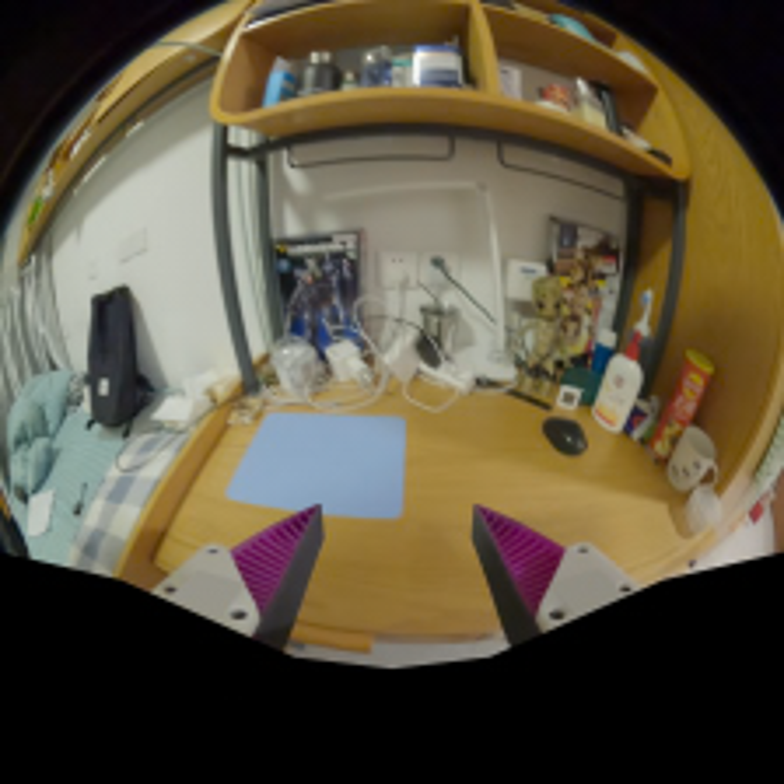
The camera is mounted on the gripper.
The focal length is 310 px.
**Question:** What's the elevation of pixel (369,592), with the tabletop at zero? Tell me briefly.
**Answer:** It's 0 millimetres up.

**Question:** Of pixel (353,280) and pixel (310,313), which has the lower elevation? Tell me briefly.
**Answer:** It's pixel (310,313).

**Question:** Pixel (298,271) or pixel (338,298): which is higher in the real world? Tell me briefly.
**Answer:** It's pixel (298,271).

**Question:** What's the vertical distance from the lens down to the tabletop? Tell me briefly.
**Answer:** The camera is at 351 millimetres.

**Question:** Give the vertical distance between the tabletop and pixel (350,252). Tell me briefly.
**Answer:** Its height is 262 millimetres.

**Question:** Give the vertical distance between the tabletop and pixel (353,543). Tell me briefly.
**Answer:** Its height is 0 millimetres.

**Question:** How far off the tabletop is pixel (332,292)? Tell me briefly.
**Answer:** Its height is 178 millimetres.

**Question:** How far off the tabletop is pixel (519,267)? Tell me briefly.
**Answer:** It's 234 millimetres up.

